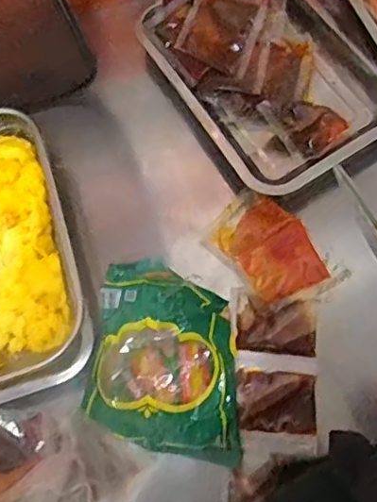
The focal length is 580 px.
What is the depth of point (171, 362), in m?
0.498
